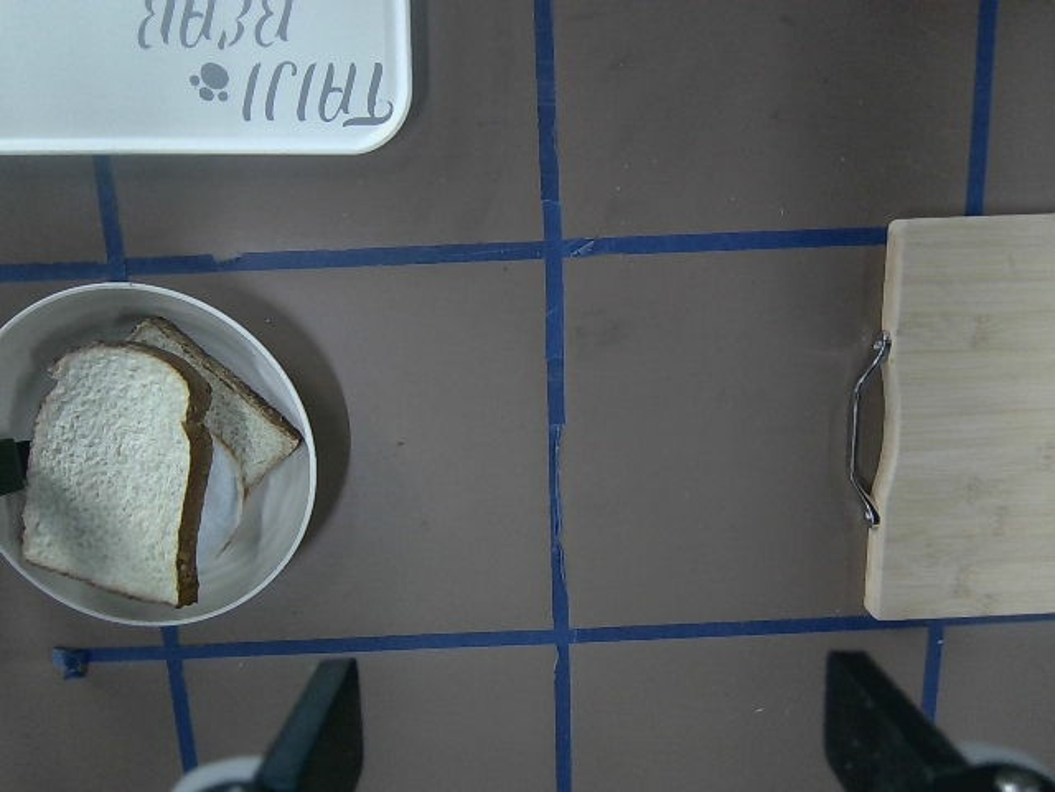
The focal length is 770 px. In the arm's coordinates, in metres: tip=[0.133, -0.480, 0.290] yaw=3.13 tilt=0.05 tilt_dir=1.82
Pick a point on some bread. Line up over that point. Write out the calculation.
Bread: at (122, 444)
Where the gripper would land: (546, 418)
Gap right in the picture: about -0.226 m
Gap up in the picture: about -0.001 m
Picture right, in the arm's axes = (cos(yaw), sin(yaw)) = (cos(3.13), sin(3.13)) = (-1.000, 0.012)
Picture up, in the arm's axes = (-sin(yaw), cos(yaw)) = (-0.012, -1.000)
Move = gap right * picture right + gap up * picture up = -0.226 * (-1.000, 0.012) + (-0.001) * (-0.012, -1.000) = (0.226, -0.002) m
New position = tip + move = (0.133, -0.480) + (0.226, -0.002) = (0.359, -0.482) m
Length of the move = sqrt(0.226^2 + (-0.002)^2) = 0.226 m
Lined up already (within 0.02 m)? 0.226 >= 0.02, so no
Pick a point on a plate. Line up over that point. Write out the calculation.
Plate: at (101, 312)
Where the gripper would land: (546, 418)
Gap right in the picture: about -0.245 m
Gap up in the picture: about 0.069 m
Picture right, in the arm's axes = (cos(yaw), sin(yaw)) = (cos(3.13), sin(3.13)) = (-1.000, 0.012)
Picture up, in the arm's axes = (-sin(yaw), cos(yaw)) = (-0.012, -1.000)
Move = gap right * picture right + gap up * picture up = -0.245 * (-1.000, 0.012) + 0.069 * (-0.012, -1.000) = (0.244, -0.072) m
New position = tip + move = (0.133, -0.480) + (0.244, -0.072) = (0.377, -0.552) m
Length of the move = sqrt(0.244^2 + (-0.072)^2) = 0.254 m
Lined up already (within 0.02 m)? 0.254 >= 0.02, so no
